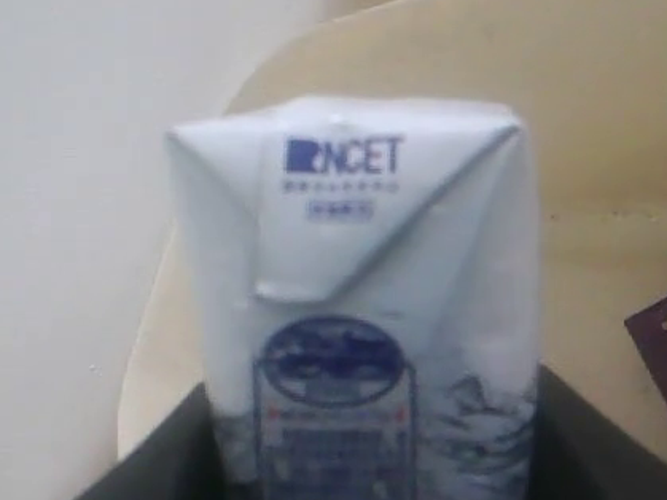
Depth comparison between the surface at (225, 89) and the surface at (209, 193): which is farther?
The surface at (225, 89)
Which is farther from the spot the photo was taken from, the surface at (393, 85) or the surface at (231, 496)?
The surface at (393, 85)
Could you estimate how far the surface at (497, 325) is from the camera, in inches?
3.8 inches
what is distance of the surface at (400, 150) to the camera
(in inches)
3.6 inches
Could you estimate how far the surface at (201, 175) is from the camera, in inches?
3.8 inches
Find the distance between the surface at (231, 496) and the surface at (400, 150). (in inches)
2.0 inches
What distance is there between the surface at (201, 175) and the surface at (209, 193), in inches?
0.1 inches
